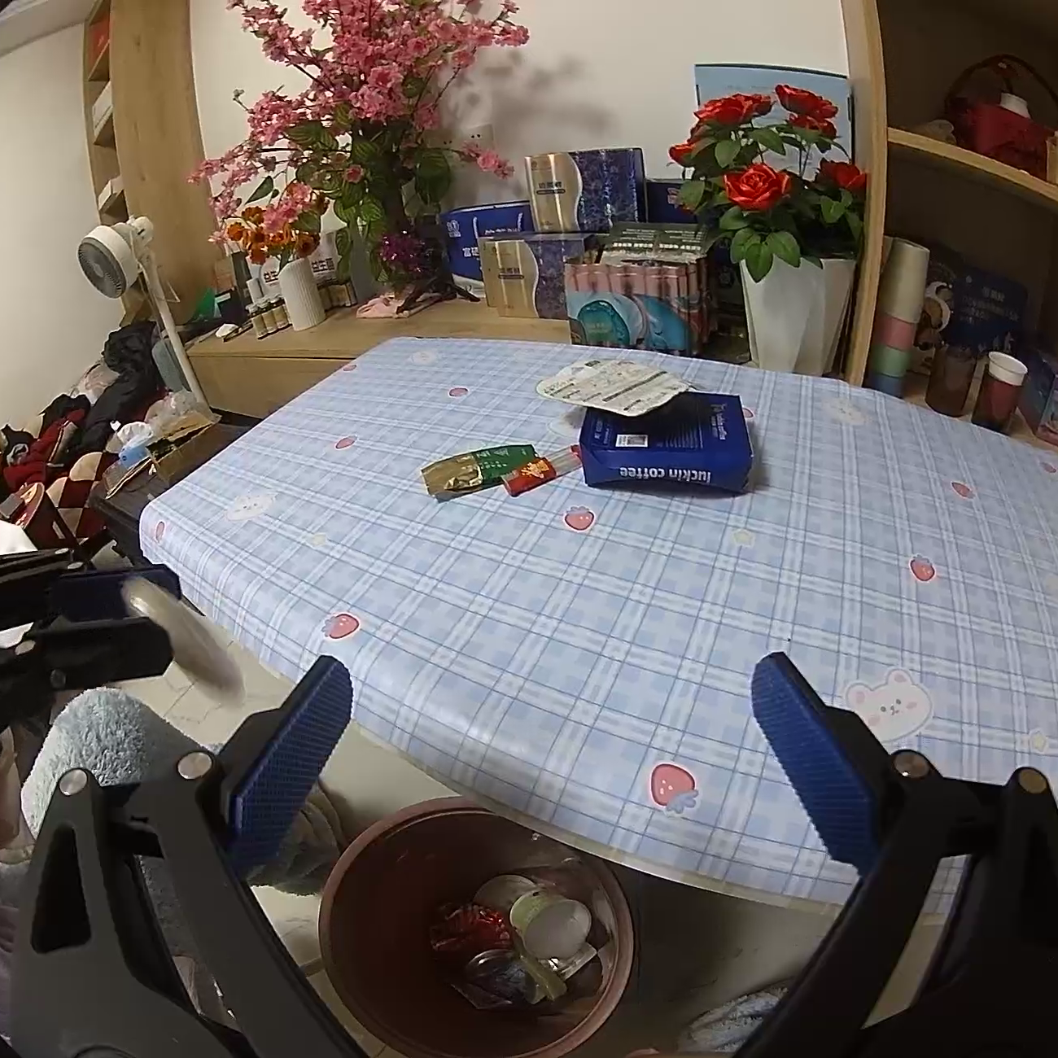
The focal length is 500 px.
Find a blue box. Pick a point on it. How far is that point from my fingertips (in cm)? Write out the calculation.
Where the fingertips would meet: at (558, 660), depth ≈ 12.9 cm
Blue box: at (695, 439), depth ≈ 42.2 cm
Forward = object depth - fingertip depth = 42.2 - 12.9 = 29.3 cm
Right of the fingertips ≈ 12.2 cm
Down from the fingertips ≈ -10.9 cm
Distance = √(forward² + right² + down²) = √(29.3² + 12.2² + (-10.9)²) = 33.6 cm
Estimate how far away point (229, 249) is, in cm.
150.3
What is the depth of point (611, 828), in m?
0.23
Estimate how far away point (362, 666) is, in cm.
32.1
